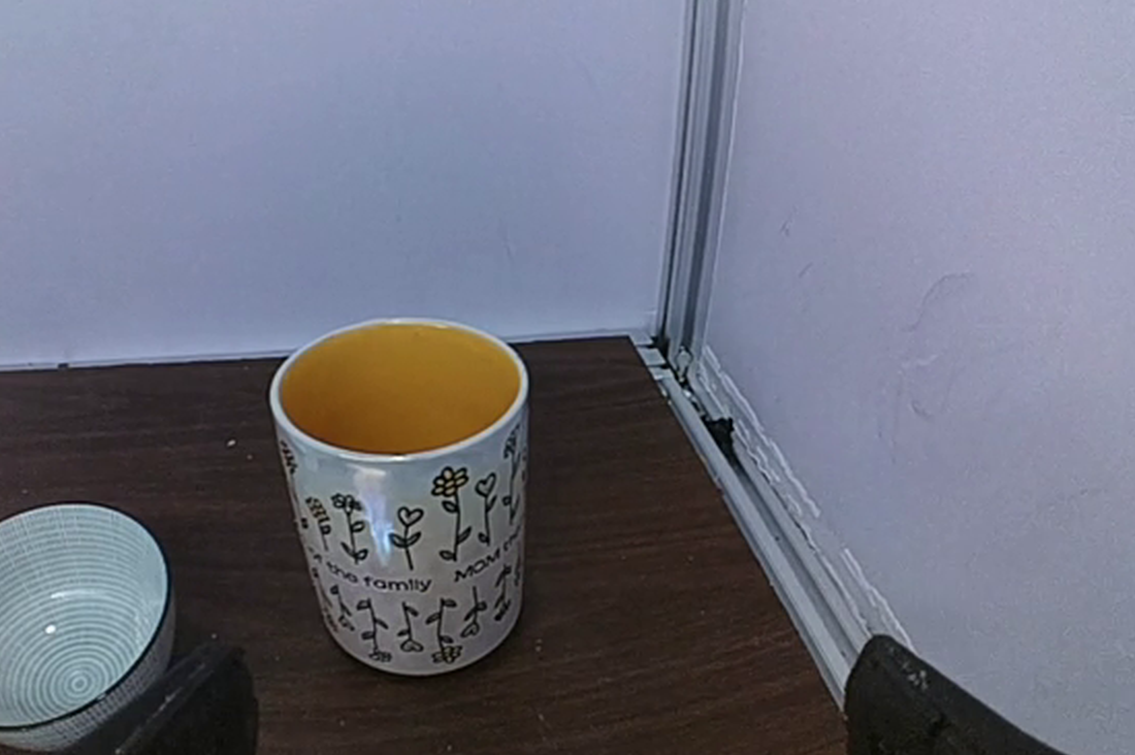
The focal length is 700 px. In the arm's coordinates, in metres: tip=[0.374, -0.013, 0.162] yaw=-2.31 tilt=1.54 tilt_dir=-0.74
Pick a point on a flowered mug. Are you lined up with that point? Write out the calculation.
Flowered mug: pixel (399, 415)
Going straight down, the gripper lands: below the image
Offset right in the image ≈ -0.057 m
Offset up in the image ≈ 0.170 m
Image right, in the arm's axes = (cos(yaw), sin(yaw)) = (cos(-2.31), sin(-2.31)) = (-0.674, -0.739)
Image up, in the arm's axes = (-sin(yaw), cos(yaw)) = (0.739, -0.674)
Move = offset right · image right + offset up · image up = -0.057 · (-0.674, -0.739) + 0.170 · (0.739, -0.674) = (0.164, -0.072) m
Target = tip + move = (0.374, -0.013) + (0.164, -0.072) = (0.538, -0.085) m
Distance to move = √(0.164² + (-0.072)²) = 0.179 m
Lined up (within 0.02 m)? 0.179 ≥ 0.02, so no
